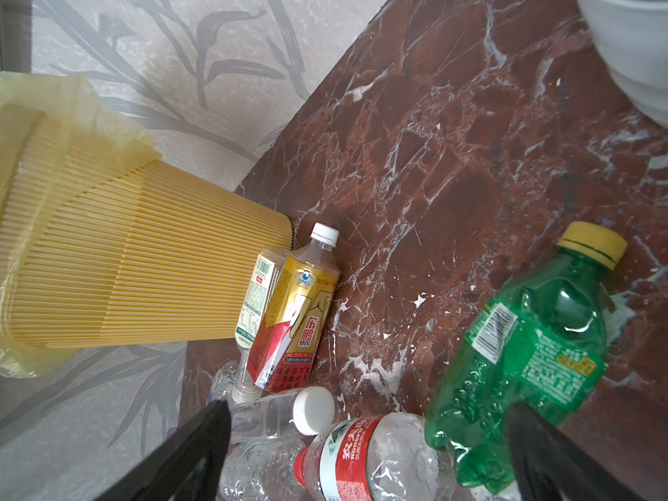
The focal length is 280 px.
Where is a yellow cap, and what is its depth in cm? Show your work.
Position in the image: (589, 239)
Opposite edges: (587, 255), (600, 225)
Span in the image = √((600 − 587)² + (255 − 225)²) = 33 px
Actual span ≈ 1.7 cm
Depth = focal length × actual span / span in the image = 280 × 1.7 / 33 = 14.4 cm
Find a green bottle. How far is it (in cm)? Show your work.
Position in the image: (530, 353)
Opposite edges: (451, 450), (626, 243)
Span in the image = √((626 − 451)² + (450 − 243)²) = 271 px
Actual span ≈ 14.8 cm
Depth = focal length × actual span / span in the image = 280 × 14.8 / 271 = 15.3 cm
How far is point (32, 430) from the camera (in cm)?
55.9
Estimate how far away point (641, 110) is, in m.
0.161
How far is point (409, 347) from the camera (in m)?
0.260
